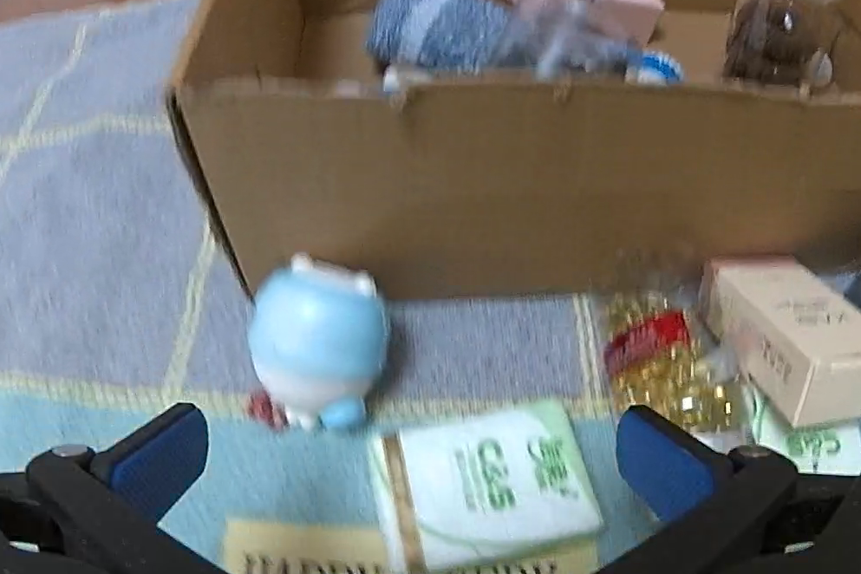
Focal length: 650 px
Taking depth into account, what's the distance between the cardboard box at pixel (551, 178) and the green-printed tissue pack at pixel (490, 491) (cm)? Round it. Somewhere around 9 cm.
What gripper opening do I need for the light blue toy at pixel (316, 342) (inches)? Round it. About 2 in.
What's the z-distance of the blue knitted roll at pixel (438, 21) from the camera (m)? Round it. 0.30 m or so.
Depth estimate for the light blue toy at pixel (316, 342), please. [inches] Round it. It's 8 in away.
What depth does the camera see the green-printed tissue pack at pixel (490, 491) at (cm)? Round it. The camera is 18 cm from the green-printed tissue pack at pixel (490, 491).
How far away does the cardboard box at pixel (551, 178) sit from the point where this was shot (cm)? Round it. About 18 cm.
